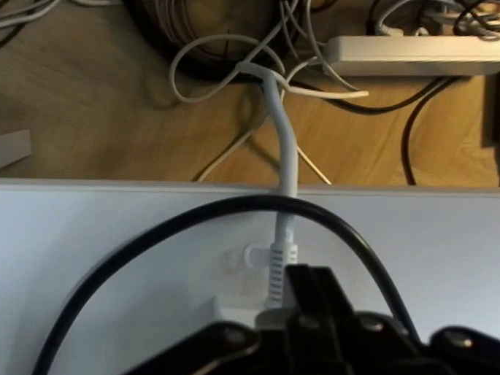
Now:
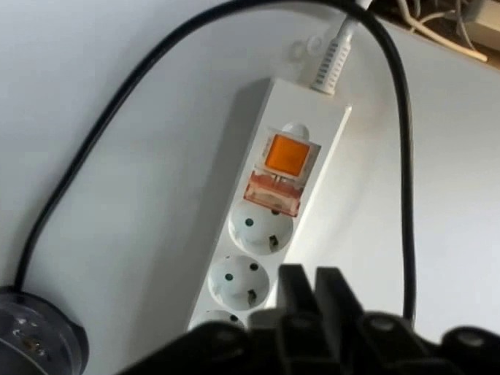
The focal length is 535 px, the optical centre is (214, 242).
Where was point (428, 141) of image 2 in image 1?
[422, 299]
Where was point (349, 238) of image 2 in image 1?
out of view
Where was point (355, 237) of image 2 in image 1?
out of view
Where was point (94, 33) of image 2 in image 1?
out of view
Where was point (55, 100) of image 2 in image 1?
out of view
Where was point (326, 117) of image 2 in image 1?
hidden
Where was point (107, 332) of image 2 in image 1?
out of view
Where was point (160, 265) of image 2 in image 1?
out of view
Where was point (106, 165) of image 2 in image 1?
out of view
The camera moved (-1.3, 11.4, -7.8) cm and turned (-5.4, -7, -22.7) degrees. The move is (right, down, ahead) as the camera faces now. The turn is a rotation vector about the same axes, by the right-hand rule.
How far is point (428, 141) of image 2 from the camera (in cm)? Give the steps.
Match in image 1: (422, 299)
Lens distortion: small
Without the rotation = (422, 299) rotated by (5.4, 7, 22.7) degrees = (466, 343)
Parallax in y = 343 - 141 = 202 px
Pixels from centre = 343 - 242 = 101 px
Depth = (focal length * move down - pixels from centre * move ahead) / parallax = (535 * 11.4 - 101 * (-7.8)) / 202 = (6099 - (-787.8)) / 202 = 6886.8 / 202 = 34.1 cm
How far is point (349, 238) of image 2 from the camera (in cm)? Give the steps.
Match in image 1: out of view, so can't triangulate
Depth by eye ~ 36.9 cm
